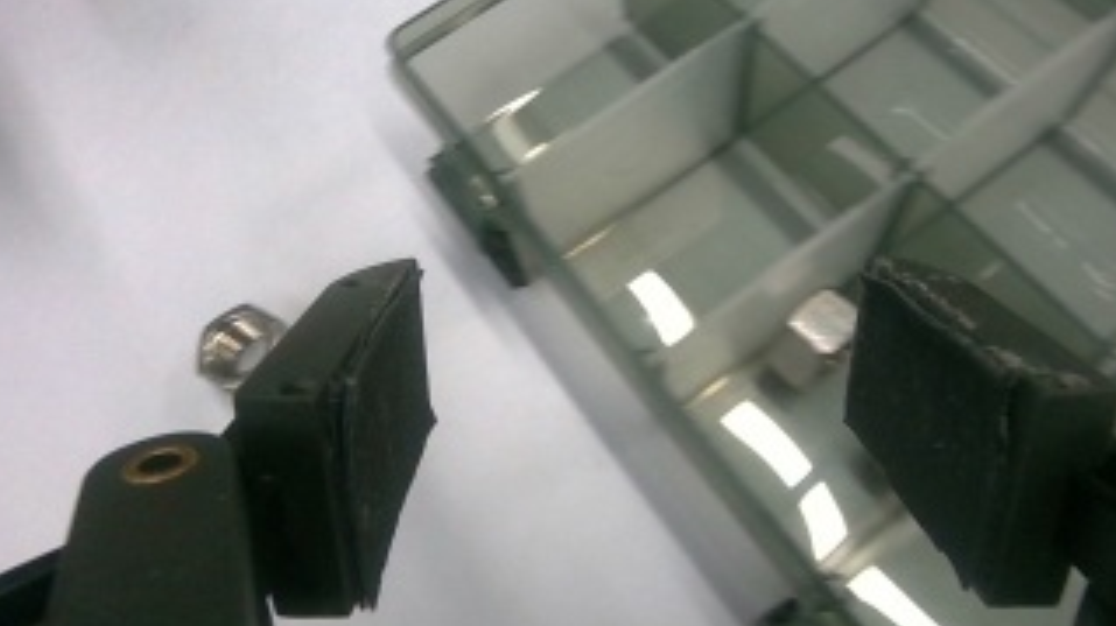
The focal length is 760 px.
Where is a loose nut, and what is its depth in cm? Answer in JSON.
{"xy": [232, 340], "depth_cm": 18.0}
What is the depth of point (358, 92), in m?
0.219
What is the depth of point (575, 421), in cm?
17.4
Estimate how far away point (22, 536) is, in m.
0.181
